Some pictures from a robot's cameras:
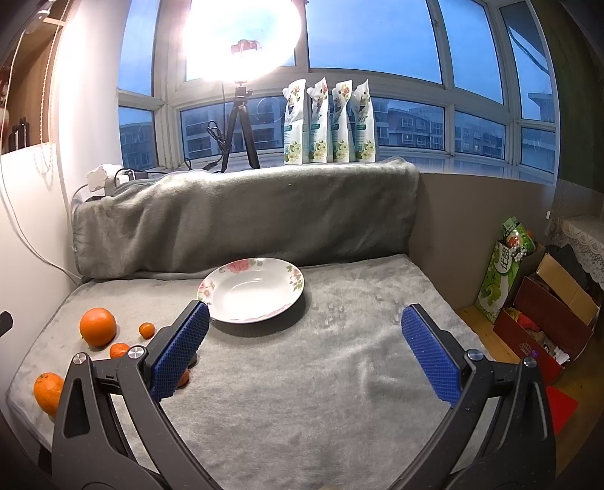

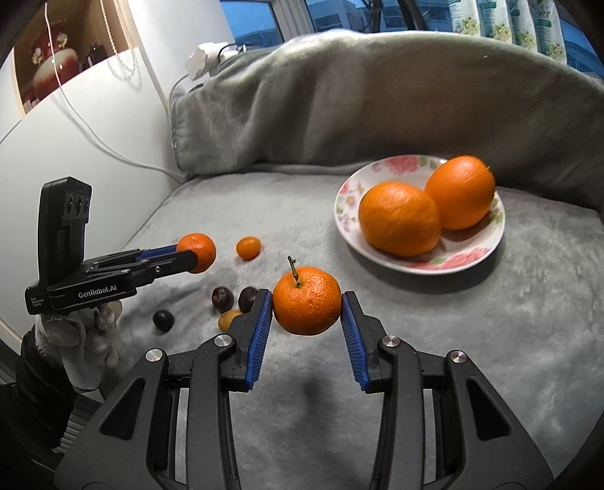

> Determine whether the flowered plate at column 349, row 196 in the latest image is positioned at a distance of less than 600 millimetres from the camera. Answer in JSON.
{"value": true}
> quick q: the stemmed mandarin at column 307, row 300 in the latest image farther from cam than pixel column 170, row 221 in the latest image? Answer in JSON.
{"value": false}
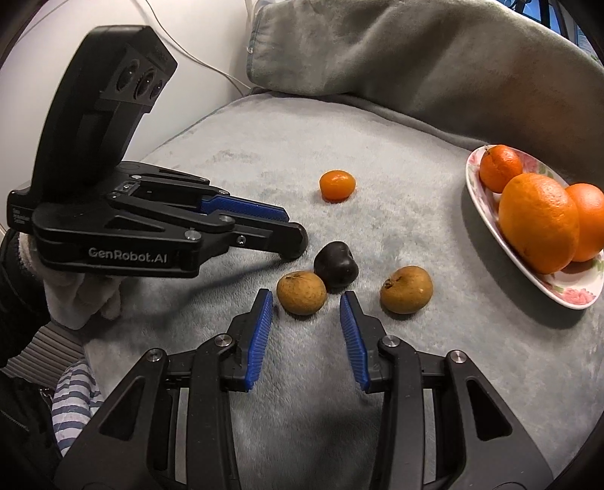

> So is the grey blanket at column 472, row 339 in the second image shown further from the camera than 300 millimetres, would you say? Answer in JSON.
{"value": false}
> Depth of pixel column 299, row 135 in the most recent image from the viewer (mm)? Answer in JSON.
{"value_mm": 259}
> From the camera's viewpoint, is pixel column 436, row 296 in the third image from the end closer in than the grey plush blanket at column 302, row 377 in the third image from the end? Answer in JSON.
{"value": false}
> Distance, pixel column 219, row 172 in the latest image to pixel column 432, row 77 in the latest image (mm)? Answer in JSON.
{"value_mm": 276}
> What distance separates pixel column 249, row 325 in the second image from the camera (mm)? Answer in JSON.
{"value_mm": 87}
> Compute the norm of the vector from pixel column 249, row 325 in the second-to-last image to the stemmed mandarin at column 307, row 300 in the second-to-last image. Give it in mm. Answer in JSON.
{"value_mm": 30}
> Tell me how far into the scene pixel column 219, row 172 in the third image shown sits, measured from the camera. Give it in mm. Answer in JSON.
{"value_mm": 234}
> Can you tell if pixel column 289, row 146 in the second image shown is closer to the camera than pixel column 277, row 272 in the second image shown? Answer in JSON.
{"value": false}
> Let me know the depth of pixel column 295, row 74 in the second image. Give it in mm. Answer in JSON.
{"value_mm": 253}
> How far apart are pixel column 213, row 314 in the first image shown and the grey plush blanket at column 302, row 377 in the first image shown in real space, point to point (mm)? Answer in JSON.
{"value_mm": 159}
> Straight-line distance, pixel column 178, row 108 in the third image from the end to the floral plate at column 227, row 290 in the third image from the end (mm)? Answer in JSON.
{"value_mm": 1069}
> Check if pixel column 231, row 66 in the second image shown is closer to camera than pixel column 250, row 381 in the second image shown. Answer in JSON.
{"value": false}
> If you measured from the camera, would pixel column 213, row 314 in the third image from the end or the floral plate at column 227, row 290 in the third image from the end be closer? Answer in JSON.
{"value": "pixel column 213, row 314 in the third image from the end"}
